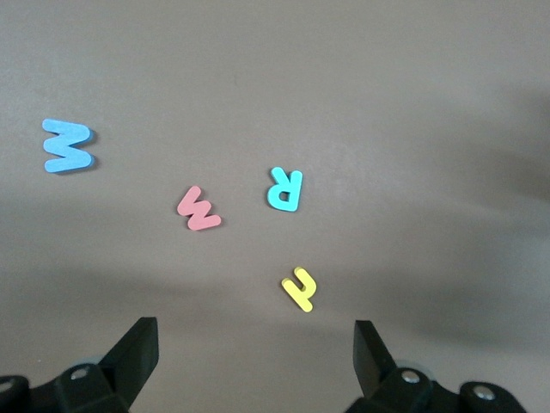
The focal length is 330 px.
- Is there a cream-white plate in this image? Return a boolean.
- False
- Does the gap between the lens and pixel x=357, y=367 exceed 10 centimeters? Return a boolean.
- True
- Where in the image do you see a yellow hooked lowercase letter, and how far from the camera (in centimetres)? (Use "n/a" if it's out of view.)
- x=305, y=295, 28.0 centimeters
